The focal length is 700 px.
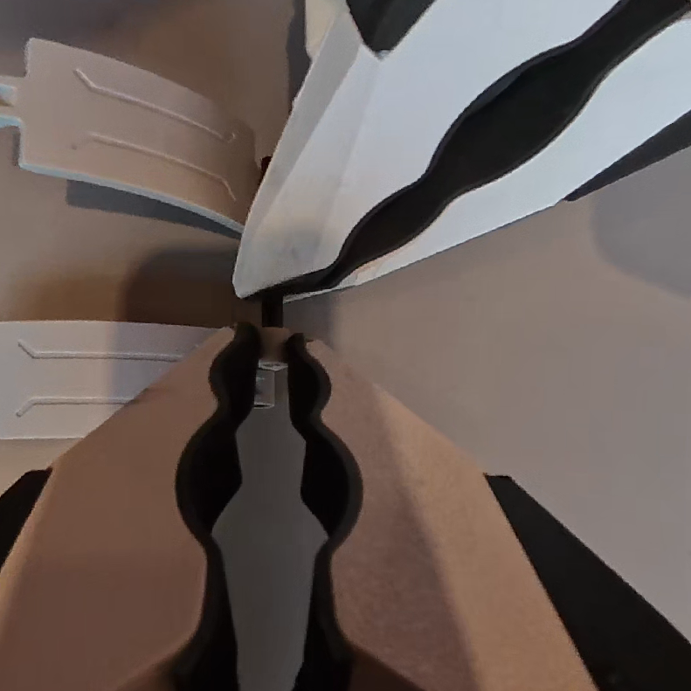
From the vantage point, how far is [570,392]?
0.186 meters

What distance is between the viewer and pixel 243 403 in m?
0.124

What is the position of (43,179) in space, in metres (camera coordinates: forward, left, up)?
(0.158, 0.071, 0.037)

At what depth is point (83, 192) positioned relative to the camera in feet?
0.524

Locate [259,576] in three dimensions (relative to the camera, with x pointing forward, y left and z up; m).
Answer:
(0.154, 0.021, -0.053)

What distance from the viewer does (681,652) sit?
73 millimetres

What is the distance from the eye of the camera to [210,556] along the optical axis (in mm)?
79

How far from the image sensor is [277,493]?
0.159m

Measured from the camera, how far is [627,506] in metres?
0.184

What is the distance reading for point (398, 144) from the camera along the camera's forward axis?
121 mm

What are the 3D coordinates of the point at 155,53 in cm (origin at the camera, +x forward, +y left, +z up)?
(17.2, 4.8, 6.9)

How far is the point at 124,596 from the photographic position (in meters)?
0.073
